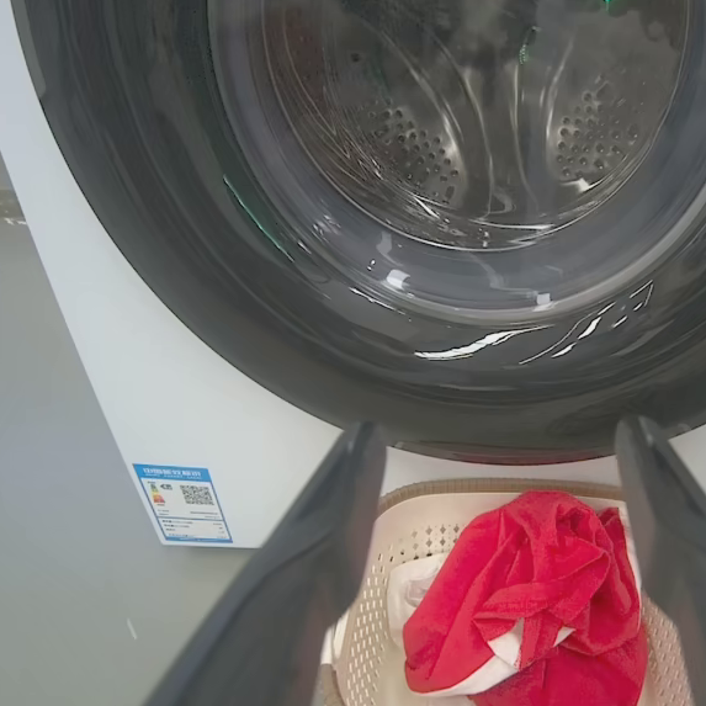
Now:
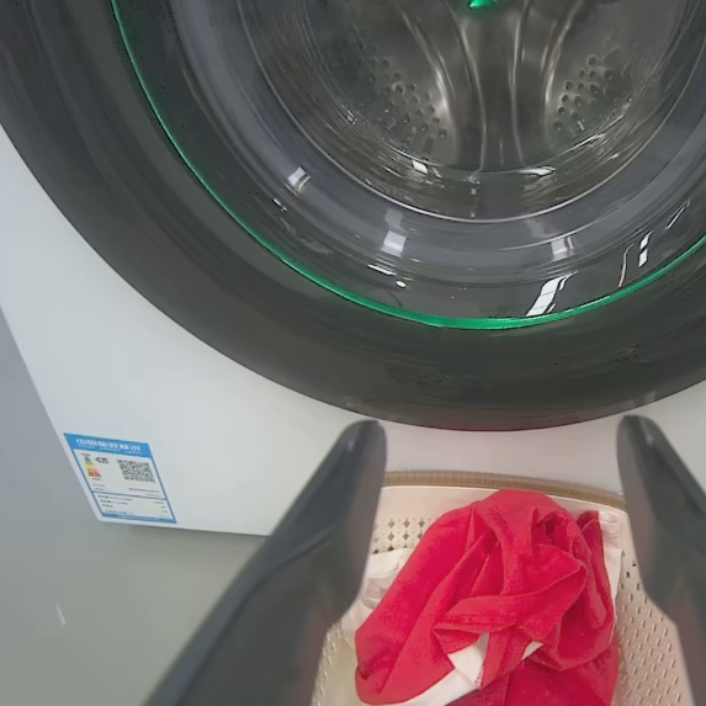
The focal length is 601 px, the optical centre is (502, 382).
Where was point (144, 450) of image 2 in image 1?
[204, 475]
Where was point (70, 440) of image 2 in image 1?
[138, 470]
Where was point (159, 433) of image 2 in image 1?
[219, 461]
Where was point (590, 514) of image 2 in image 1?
[611, 510]
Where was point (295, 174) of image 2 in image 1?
[330, 221]
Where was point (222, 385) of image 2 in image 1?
[272, 410]
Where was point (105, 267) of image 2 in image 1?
[169, 313]
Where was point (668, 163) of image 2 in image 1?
[654, 188]
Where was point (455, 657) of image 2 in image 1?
[494, 643]
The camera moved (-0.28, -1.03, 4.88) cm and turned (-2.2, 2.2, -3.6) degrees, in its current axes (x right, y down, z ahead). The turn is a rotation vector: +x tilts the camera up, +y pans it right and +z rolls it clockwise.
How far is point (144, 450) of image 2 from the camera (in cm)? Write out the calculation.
In image 1: (204, 475)
Lens distortion: small
Without the rotation = (204, 475) rotated by (2.2, -2.2, 3.6) degrees = (172, 433)
Disparity in x = 172 − 144 = 28 px
Pixels from centre = 172 − 502 = -330 px
Depth = (focal length × move right − pixels from centre × move ahead) ÷ disparity = (601 × (-0.28) − (-330) × 4.88) ÷ 28 = (-168.28 − (-1610.4)) ÷ 28 = 1442.12 ÷ 28 = 51.5 cm
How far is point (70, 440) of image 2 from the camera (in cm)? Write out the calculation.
In image 1: (138, 470)
Lens distortion: too large to triangulate
Depth by eye ≈ 51.2 cm
